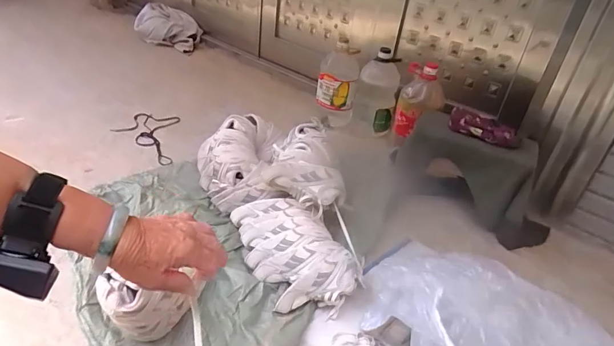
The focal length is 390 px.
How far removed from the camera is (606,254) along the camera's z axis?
116.4cm

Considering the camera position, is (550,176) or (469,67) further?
(469,67)

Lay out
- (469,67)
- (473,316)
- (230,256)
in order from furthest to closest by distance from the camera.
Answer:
(469,67), (230,256), (473,316)

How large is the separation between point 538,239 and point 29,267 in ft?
4.081

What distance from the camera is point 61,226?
13.23 inches

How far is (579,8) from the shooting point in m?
1.153

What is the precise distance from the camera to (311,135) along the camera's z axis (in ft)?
3.615

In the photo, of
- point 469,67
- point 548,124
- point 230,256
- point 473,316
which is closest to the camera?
point 473,316

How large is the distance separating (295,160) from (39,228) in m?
0.699

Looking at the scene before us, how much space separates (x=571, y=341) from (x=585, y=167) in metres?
0.715

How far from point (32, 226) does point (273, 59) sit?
1868 mm

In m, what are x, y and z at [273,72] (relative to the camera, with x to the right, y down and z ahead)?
(-0.172, -0.518, 2.020)

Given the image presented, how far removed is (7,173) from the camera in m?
0.320

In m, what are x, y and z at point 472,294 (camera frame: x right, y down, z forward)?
(0.289, 0.212, 0.684)

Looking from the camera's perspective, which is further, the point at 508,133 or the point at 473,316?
the point at 508,133

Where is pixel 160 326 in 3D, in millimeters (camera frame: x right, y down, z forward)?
(-300, 314, 804)

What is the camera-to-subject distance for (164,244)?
37.4 cm

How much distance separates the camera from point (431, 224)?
106.1 cm

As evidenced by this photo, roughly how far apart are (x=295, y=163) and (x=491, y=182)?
60.2 cm

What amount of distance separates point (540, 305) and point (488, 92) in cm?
98.5

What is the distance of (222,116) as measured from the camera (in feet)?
5.326

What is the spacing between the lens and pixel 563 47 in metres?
1.262

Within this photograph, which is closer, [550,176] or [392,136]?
[550,176]
